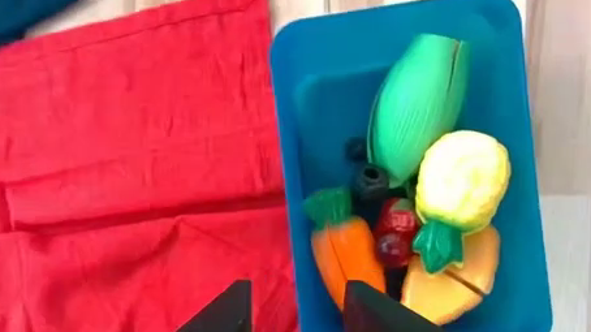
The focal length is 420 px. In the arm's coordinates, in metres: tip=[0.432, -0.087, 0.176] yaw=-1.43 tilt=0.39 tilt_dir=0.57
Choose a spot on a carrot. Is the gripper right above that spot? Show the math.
Carrot: at (349, 255)
Where the gripper would land: (326, 260)
Offset right in the image ≈ 0.014 m
Offset up in the image ≈ 0.003 m
Image right, in the arm's axes = (cos(yaw), sin(yaw)) = (cos(-1.43), sin(-1.43)) = (0.140, -0.990)
Image up, in the arm's axes = (-sin(yaw), cos(yaw)) = (0.990, 0.140)
Move = offset right × image right + offset up × image up = 0.014 × (0.140, -0.990) + 0.003 × (0.990, 0.140) = (0.005, -0.013) m
Goal = tip + move = (0.432, -0.087) + (0.005, -0.013) = (0.437, -0.100) m
Length of the move = √(0.005² + (-0.013)²) = 0.014 m
Lined up (within 0.02 m)? 0.014 < 0.02, so yes
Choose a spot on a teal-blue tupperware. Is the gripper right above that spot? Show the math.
Teal-blue tupperware: at (297, 82)
Where the gripper would land: (326, 260)
Offset right in the image ≈ -0.019 m
Offset up in the image ≈ 0.117 m
Image right, in the arm's axes = (cos(yaw), sin(yaw)) = (cos(-1.43), sin(-1.43)) = (0.140, -0.990)
Image up, in the arm's axes = (-sin(yaw), cos(yaw)) = (0.990, 0.140)
Move = offset right × image right + offset up × image up = -0.019 × (0.140, -0.990) + 0.117 × (0.990, 0.140) = (0.113, 0.035) m
Goal = tip + move = (0.432, -0.087) + (0.113, 0.035) = (0.545, -0.052) m
Length of the move = √(0.113² + 0.035²) = 0.118 m
Lined up (within 0.02 m)? 0.118 ≥ 0.02, so no
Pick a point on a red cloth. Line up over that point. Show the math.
Red cloth: at (96, 201)
Where the gripper would land: (326, 260)
Offset right in the image ≈ -0.166 m
Offset up in the image ≈ 0.041 m
Image right, in the arm's axes = (cos(yaw), sin(yaw)) = (cos(-1.43), sin(-1.43)) = (0.140, -0.990)
Image up, in the arm's axes = (-sin(yaw), cos(yaw)) = (0.990, 0.140)
Move = offset right × image right + offset up × image up = -0.166 × (0.140, -0.990) + 0.041 × (0.990, 0.140) = (0.017, 0.170) m
Goal = tip + move = (0.432, -0.087) + (0.017, 0.170) = (0.449, 0.083) m
Length of the move = √(0.017² + 0.170²) = 0.171 m
Lined up to begin with (within 0.02 m)? 0.171 ≥ 0.02, so no
